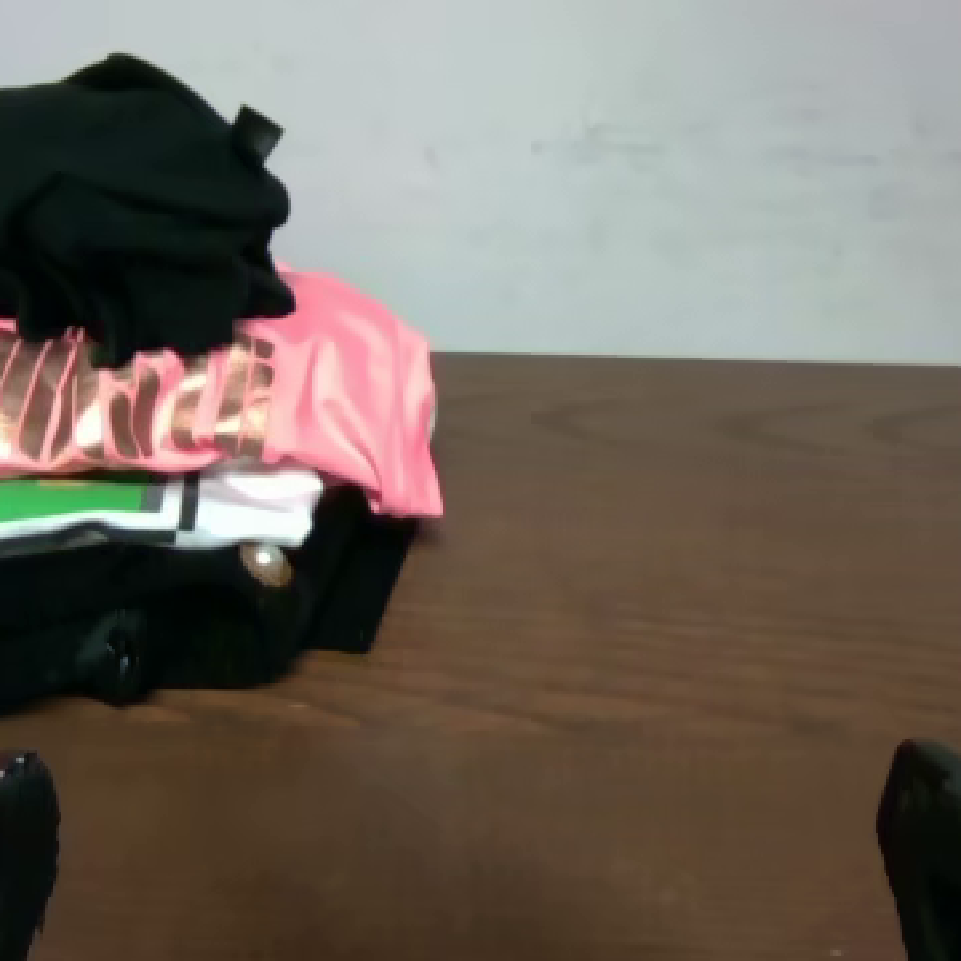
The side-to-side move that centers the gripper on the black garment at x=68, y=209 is 130 mm left.
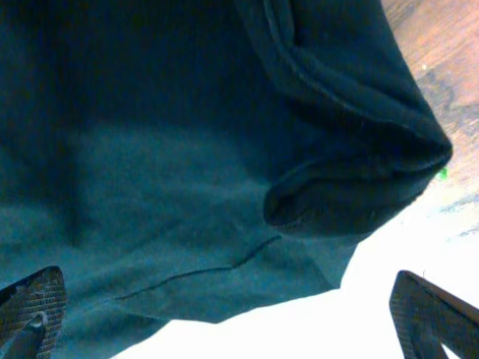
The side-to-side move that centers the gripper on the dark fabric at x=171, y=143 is 19 mm left.
